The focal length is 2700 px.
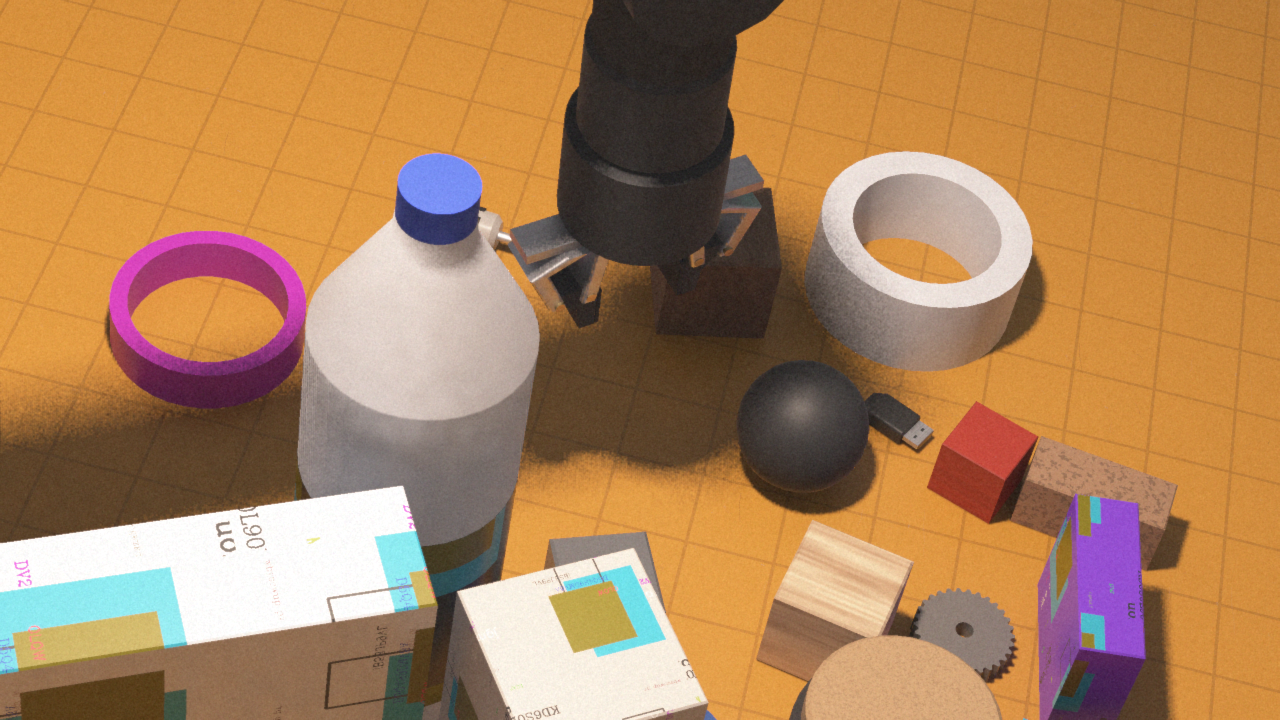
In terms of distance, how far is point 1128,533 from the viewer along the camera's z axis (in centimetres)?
121.0

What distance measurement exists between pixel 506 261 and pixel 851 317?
176 mm

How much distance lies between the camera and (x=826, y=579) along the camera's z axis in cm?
119.8

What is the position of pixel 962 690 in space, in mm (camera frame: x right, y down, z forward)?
(131, 135, 1102)

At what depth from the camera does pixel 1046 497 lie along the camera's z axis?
127.7cm

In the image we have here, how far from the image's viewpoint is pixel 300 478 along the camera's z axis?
106.3 cm

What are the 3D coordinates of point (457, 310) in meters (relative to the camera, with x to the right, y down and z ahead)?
(-0.066, -0.018, 0.977)

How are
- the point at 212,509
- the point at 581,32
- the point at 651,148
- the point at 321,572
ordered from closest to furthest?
the point at 321,572 < the point at 651,148 < the point at 212,509 < the point at 581,32

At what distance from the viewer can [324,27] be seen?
57.43 inches

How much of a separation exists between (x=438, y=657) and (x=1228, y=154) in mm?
604

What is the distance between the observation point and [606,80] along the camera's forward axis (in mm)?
1072

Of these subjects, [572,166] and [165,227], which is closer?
[572,166]

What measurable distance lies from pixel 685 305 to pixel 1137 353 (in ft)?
0.785

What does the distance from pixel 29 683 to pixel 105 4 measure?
0.607 m

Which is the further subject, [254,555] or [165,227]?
[165,227]

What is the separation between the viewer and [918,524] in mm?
1289

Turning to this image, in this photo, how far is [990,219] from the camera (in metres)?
1.370
